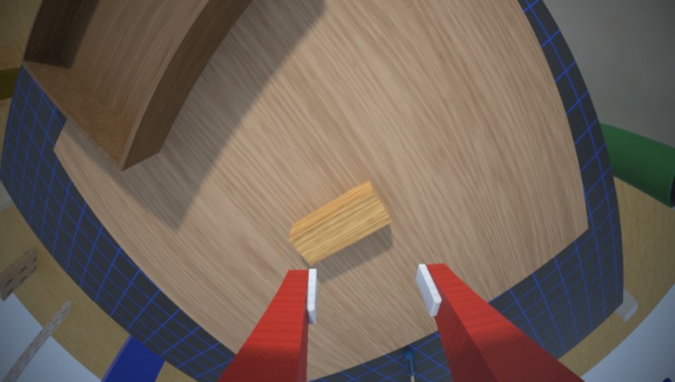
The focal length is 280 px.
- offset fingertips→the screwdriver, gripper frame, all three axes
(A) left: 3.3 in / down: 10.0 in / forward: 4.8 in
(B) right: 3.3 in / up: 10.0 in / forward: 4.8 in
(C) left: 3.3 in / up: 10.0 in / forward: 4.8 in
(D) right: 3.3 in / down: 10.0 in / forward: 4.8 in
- (D) right: 3.3 in / down: 10.0 in / forward: 4.8 in
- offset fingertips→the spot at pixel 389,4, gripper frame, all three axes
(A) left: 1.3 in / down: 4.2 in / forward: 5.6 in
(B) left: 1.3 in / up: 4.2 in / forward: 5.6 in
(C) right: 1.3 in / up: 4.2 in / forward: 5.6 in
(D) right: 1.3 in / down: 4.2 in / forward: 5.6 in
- (C) right: 1.3 in / up: 4.2 in / forward: 5.6 in
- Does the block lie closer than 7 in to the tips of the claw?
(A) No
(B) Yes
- (B) Yes
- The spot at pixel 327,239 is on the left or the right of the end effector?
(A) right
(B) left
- (B) left
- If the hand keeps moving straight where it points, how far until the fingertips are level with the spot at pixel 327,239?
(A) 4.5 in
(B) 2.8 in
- (A) 4.5 in
